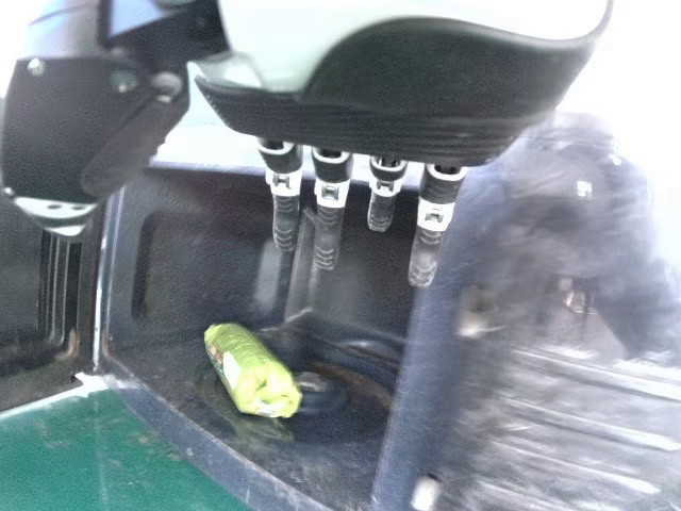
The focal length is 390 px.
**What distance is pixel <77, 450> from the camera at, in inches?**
About 9 in from the camera.

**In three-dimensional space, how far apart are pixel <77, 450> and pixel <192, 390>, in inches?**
That's roughly 5 in.

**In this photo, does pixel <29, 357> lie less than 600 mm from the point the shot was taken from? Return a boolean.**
True

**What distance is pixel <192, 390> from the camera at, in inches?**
Approximately 12 in.

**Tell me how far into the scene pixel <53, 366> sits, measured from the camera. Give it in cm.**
27 cm from the camera.

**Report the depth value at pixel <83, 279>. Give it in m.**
The camera is 0.29 m from pixel <83, 279>.

